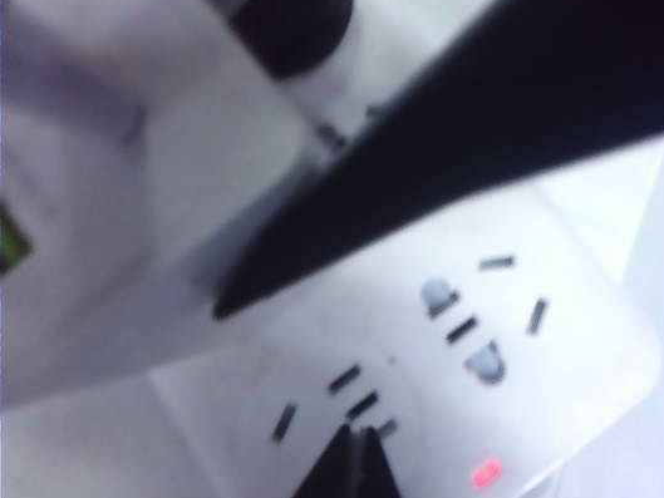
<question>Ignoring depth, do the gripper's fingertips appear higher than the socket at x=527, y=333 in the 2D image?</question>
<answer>no</answer>
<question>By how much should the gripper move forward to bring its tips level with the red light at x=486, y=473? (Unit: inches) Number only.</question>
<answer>1.0</answer>
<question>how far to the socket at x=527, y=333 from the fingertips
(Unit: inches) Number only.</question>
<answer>2.6</answer>
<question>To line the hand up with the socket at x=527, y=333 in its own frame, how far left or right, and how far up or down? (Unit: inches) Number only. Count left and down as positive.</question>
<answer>[-1.5, 0.8]</answer>
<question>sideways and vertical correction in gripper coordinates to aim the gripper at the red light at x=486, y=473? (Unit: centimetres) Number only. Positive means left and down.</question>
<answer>[-2.7, 4.6]</answer>
